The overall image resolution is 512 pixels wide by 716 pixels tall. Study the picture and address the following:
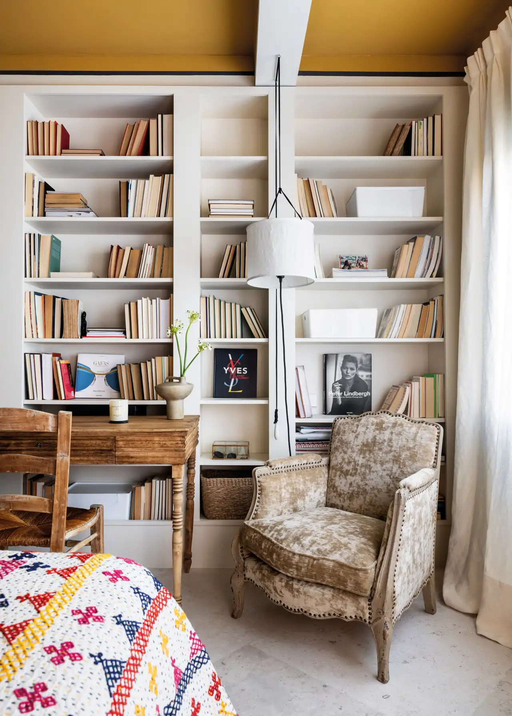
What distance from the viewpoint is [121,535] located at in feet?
8.45

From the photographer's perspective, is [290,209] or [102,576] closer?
[102,576]

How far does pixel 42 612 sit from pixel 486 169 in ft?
7.84

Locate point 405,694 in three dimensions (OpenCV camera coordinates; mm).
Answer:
(500, 1129, 1577)

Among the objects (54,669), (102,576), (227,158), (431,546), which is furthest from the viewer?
(227,158)

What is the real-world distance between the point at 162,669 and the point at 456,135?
283cm

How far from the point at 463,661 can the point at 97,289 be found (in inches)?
101

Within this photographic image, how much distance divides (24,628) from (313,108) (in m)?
2.88

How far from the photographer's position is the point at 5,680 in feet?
1.99

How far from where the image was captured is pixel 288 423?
2.60 meters

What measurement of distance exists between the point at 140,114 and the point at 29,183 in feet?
2.58

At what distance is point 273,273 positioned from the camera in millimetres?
2016

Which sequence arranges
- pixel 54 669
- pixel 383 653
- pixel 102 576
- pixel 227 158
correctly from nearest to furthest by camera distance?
1. pixel 54 669
2. pixel 102 576
3. pixel 383 653
4. pixel 227 158

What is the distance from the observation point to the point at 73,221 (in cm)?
264

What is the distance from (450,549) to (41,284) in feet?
8.61

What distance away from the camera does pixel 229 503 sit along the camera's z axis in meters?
2.58

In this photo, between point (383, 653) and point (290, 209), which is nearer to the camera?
point (383, 653)

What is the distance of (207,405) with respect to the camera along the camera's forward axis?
2.85 meters

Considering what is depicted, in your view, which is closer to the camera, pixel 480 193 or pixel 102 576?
pixel 102 576

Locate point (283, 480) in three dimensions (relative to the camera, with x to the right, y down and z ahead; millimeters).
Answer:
(124, 554, 2123)

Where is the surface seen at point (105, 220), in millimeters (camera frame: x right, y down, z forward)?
(-825, -755, 2574)

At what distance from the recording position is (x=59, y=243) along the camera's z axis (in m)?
2.81

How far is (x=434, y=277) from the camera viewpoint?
2.65 metres
